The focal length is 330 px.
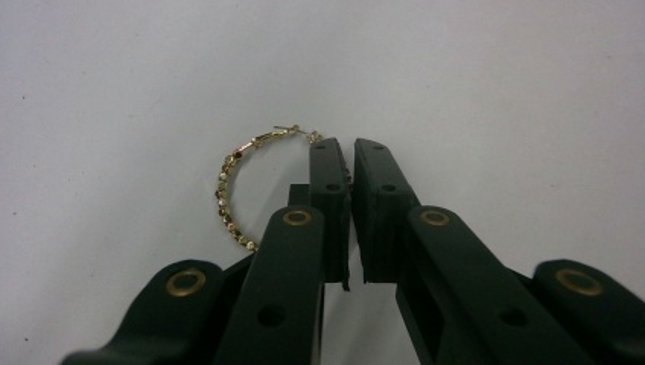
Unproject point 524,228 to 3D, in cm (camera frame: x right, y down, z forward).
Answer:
(6.6, 1.5, 10.6)

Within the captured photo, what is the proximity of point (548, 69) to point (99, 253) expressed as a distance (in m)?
0.17

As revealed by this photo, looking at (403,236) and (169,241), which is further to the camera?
(169,241)

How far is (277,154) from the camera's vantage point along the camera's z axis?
0.368 feet

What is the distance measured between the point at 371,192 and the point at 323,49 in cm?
6.5

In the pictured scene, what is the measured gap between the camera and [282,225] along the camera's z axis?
0.07 m

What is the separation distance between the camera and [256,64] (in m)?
0.12

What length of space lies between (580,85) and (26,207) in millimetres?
196

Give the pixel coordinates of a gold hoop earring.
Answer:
[224, 199]

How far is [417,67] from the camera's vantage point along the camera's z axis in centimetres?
11.7

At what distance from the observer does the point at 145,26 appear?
0.12 meters

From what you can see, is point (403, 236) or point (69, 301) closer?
point (403, 236)

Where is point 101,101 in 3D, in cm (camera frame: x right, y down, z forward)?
(-7.9, -2.9, 11.7)

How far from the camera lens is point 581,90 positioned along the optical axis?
115 millimetres

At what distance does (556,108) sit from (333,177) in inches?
3.41

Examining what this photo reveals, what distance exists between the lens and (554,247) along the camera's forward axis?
0.345ft

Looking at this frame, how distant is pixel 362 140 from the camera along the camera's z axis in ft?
0.34

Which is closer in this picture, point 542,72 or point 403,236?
point 403,236
